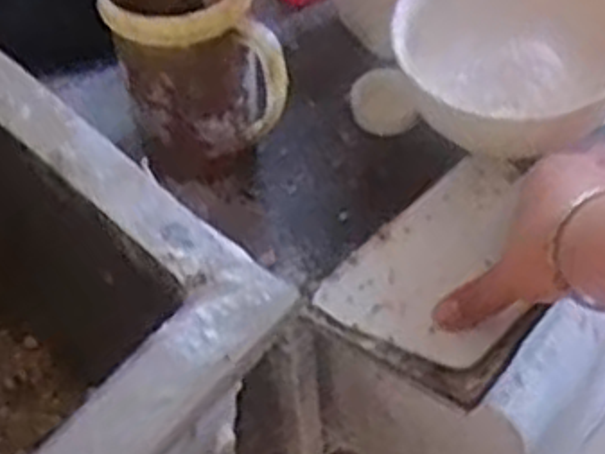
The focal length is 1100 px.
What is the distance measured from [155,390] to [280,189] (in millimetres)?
295

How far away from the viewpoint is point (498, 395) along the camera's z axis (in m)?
0.609

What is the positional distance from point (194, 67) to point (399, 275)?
162 mm

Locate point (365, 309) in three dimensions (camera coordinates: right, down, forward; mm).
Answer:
(35, 46, 612)

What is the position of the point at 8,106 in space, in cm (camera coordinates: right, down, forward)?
(-11.7, -4.8, 44.3)

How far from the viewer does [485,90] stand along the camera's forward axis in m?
0.644

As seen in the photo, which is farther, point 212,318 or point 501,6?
point 501,6

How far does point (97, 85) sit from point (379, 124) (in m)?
0.197

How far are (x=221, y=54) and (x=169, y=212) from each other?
18.1cm

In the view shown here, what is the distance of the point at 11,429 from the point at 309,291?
183 millimetres

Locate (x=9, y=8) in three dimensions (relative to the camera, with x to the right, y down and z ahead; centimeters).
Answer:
(-19.3, -14.4, 73.7)

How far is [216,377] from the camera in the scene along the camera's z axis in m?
0.405

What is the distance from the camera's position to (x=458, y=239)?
0.635m

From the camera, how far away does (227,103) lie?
2.005ft

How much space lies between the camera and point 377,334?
602 millimetres

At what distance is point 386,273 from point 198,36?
0.168m

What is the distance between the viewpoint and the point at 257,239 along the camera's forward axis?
2.154 ft

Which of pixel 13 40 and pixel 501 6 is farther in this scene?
pixel 13 40

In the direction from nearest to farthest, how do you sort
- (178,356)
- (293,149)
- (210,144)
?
(178,356) < (210,144) < (293,149)

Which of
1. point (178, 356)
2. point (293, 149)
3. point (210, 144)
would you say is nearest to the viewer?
point (178, 356)

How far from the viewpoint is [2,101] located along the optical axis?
0.445 meters

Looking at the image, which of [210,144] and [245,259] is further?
[210,144]

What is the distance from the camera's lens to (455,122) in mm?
634
